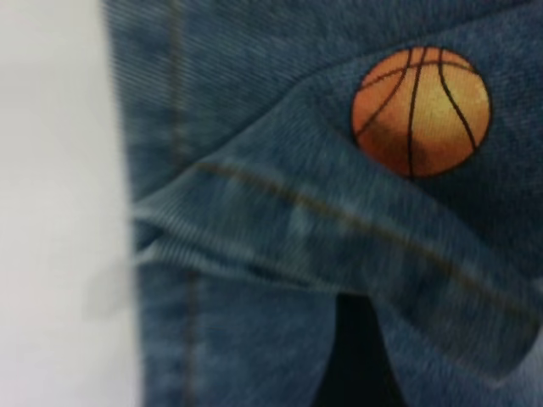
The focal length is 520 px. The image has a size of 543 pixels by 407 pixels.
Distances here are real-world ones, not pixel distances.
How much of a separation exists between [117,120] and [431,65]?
0.280ft

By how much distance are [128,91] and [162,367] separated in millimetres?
83

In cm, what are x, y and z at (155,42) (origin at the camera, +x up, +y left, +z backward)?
(4.5, 3.3, -14.1)

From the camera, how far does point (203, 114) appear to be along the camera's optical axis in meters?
0.144

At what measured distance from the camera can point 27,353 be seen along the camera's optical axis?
0.162 meters

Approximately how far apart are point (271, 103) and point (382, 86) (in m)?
0.030

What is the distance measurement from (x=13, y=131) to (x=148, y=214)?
0.045 metres

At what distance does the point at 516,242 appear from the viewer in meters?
0.135

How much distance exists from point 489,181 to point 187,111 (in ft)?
0.269

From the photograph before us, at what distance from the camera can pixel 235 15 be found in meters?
0.138

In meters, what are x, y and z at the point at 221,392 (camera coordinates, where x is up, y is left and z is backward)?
(-0.055, 0.017, -0.158)

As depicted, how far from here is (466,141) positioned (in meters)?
0.133

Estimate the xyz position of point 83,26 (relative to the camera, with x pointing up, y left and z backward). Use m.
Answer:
(0.049, 0.052, -0.142)

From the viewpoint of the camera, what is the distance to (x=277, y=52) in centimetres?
13.8

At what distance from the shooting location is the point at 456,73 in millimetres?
130

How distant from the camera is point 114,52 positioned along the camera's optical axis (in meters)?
0.143

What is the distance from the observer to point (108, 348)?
161 millimetres

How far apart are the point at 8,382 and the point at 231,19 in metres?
0.130
